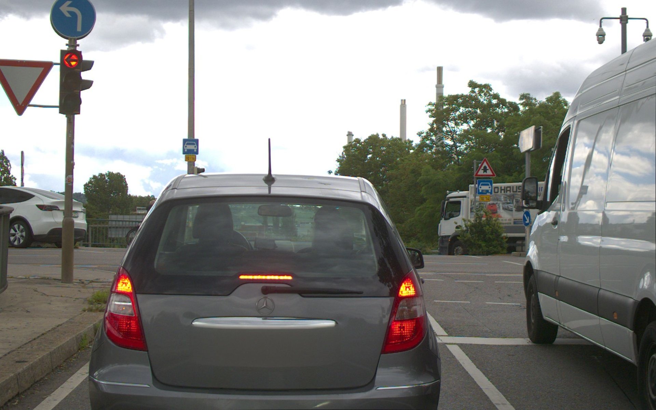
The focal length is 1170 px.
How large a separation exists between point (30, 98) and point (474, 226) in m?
36.0

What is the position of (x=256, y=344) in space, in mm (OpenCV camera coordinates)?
(-332, 683, 5588)

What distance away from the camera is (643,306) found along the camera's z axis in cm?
762

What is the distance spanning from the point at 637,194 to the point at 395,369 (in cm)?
312

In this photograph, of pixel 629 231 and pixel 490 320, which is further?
pixel 490 320

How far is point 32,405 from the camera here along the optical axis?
7.91 meters

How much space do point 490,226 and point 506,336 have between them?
108 feet

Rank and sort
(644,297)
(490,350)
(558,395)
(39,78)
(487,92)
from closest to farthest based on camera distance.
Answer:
(644,297) → (558,395) → (490,350) → (39,78) → (487,92)

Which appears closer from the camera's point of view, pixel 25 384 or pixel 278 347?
pixel 278 347

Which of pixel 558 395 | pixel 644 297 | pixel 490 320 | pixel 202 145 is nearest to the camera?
pixel 644 297

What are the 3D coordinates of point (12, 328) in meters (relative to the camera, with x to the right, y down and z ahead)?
(-2.88, 1.16, 10.77)

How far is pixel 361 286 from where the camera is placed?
18.2 ft

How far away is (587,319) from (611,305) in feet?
2.74

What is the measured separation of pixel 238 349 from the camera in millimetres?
5572

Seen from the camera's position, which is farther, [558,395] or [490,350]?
[490,350]

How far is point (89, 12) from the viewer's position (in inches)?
619

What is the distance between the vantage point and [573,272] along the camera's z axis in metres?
9.90

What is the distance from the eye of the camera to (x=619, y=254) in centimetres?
837

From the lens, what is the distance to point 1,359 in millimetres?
8711

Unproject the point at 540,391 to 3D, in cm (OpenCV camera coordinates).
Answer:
(163, 144, 891)

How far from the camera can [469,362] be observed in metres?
10.3

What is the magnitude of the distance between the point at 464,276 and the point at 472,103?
53.6m

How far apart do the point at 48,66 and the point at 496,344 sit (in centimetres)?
738
